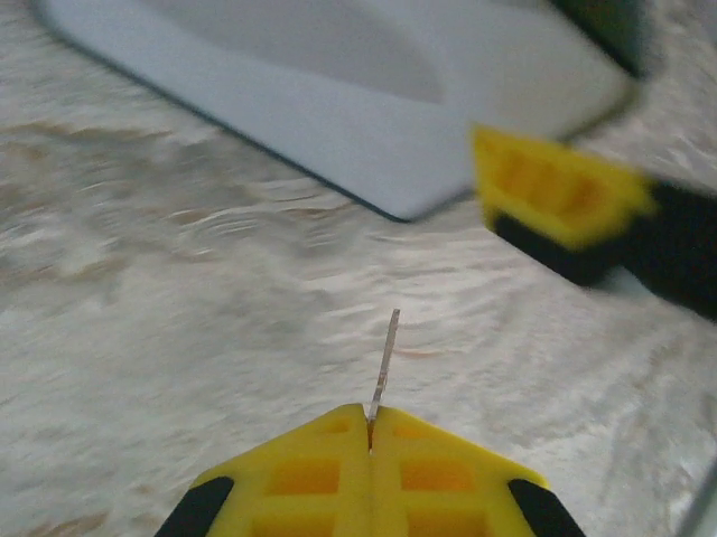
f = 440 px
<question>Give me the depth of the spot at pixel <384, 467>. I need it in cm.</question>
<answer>6.7 cm</answer>
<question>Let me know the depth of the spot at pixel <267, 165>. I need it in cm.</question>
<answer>19.4 cm</answer>
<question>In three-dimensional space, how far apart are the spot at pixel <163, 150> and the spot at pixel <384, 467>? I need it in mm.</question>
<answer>155 mm</answer>
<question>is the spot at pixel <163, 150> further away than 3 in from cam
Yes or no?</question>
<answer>yes</answer>
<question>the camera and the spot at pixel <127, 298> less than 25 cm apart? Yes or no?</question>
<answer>yes</answer>
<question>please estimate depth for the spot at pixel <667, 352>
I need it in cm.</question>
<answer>31.7 cm</answer>
